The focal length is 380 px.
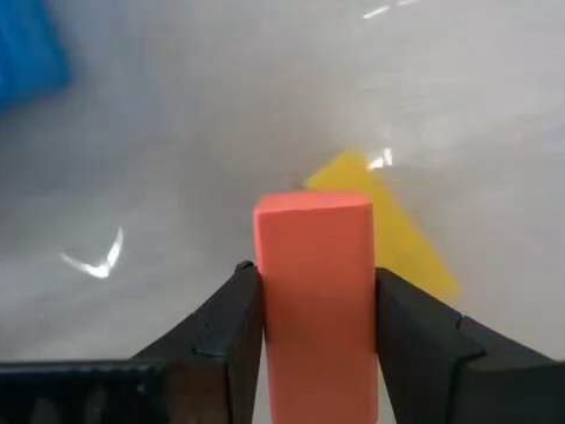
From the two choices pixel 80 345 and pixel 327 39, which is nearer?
pixel 327 39

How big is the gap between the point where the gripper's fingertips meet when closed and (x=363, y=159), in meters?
0.067

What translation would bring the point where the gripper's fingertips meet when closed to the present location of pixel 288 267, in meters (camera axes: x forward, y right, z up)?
(-0.019, -0.009, 0.007)

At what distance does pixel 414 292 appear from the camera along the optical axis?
86mm

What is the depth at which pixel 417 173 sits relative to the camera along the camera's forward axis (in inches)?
6.34

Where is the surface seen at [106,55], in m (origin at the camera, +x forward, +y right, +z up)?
(0.149, -0.069, 0.061)

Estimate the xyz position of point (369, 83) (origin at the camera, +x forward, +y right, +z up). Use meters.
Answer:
(0.153, 0.035, 0.052)

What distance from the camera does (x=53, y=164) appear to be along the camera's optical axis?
0.157m

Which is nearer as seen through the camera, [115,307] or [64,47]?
[64,47]

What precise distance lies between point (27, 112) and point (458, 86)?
174 millimetres

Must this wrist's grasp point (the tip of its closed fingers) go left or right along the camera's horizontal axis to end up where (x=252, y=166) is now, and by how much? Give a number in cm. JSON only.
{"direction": "left", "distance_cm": 2.3}

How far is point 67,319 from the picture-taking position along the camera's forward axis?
0.172 m

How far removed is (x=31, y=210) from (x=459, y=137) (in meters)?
0.183

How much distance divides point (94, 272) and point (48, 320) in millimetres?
33

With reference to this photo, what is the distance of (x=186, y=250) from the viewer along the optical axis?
166mm

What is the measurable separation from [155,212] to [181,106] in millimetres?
45

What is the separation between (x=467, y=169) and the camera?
0.528ft

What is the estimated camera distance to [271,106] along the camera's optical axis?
0.506 feet

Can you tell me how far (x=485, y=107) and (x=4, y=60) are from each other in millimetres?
174

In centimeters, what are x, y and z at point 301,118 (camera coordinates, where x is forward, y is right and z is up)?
(15.5, 0.8, 3.8)

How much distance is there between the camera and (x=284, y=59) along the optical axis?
150 mm

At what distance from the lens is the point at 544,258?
170 millimetres

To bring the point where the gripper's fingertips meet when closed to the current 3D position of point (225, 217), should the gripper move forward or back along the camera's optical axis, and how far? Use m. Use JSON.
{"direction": "forward", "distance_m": 0.054}
